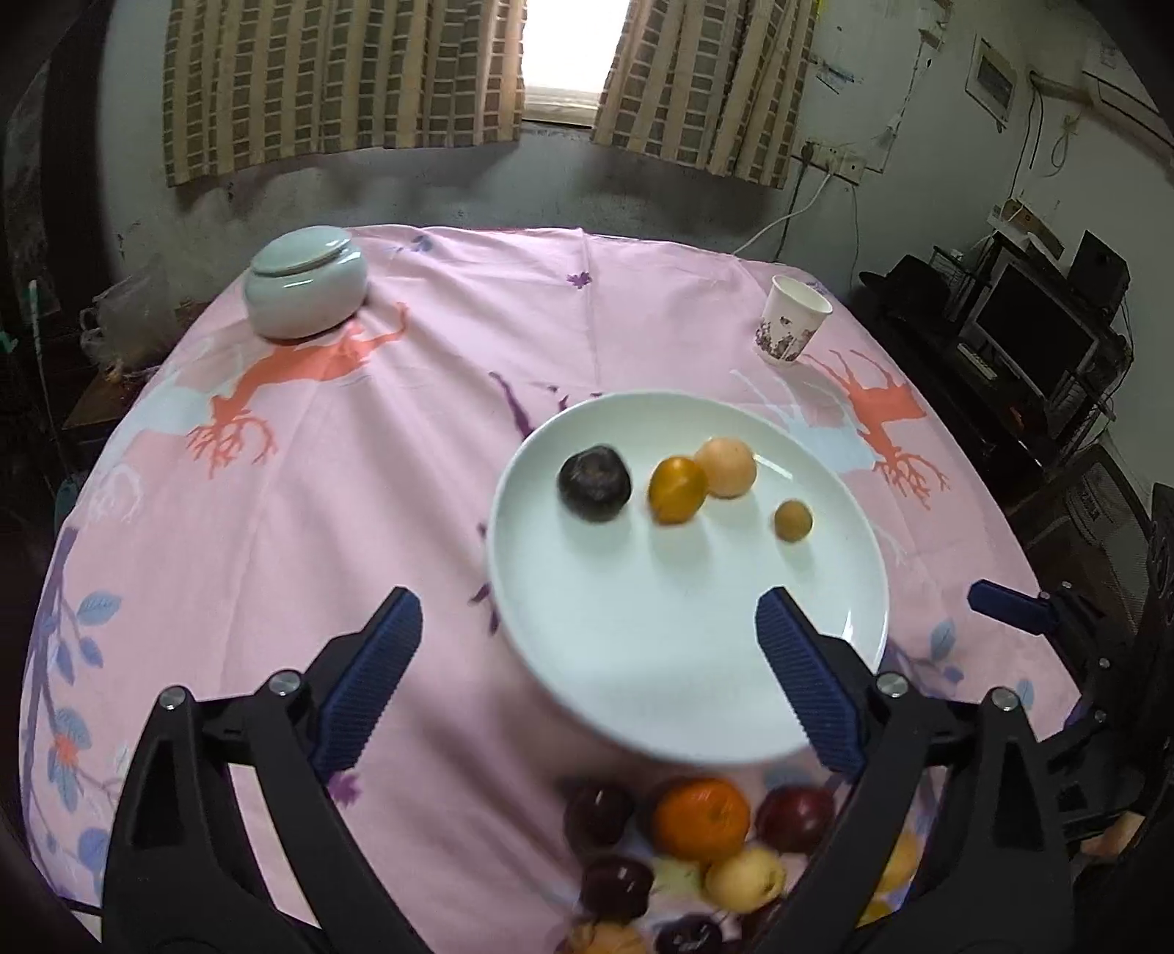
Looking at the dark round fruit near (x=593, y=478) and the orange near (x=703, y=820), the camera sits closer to the orange.
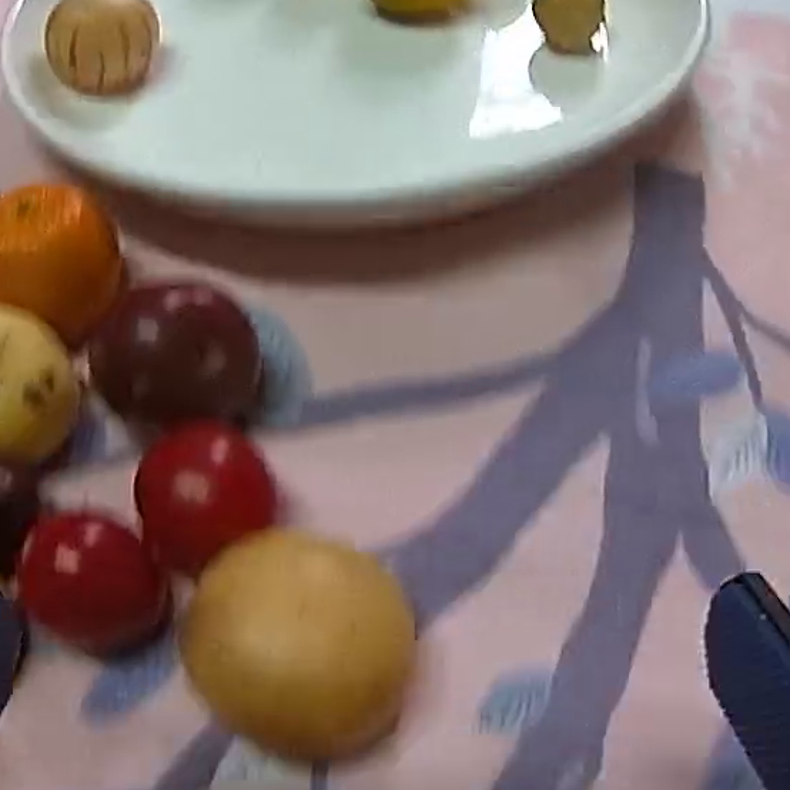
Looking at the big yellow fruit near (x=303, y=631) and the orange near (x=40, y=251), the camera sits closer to the big yellow fruit.
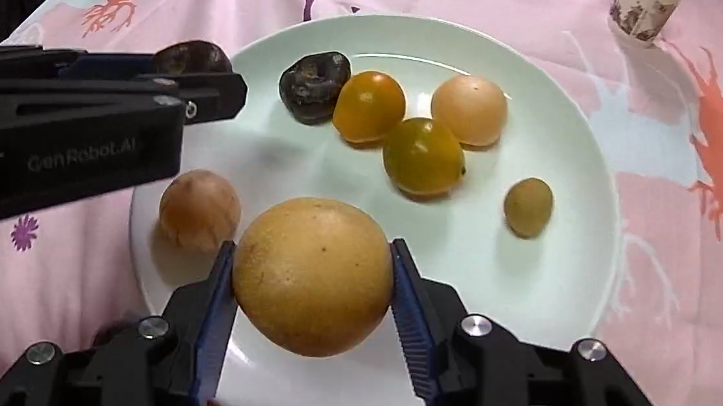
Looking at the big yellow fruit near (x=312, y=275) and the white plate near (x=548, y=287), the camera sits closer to the big yellow fruit.
